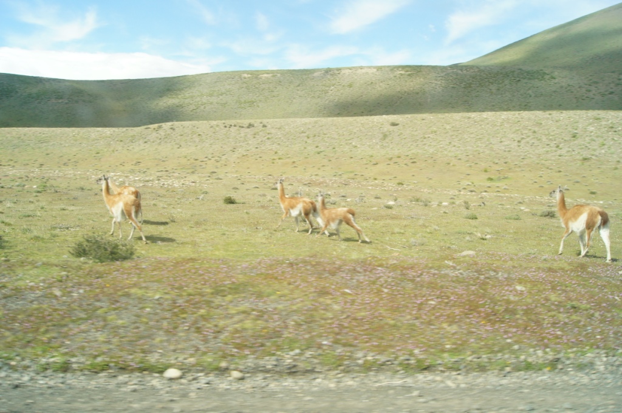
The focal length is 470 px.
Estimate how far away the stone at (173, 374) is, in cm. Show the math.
Endpoints: (162, 373), (182, 373)
Physical span ≈ 19.7 cm
Span in the image = 182 - 162 = 20 px
Distance from the camera = focal length * physical span / span in the image = 470 * 19.7 / 20 = 462.9 cm
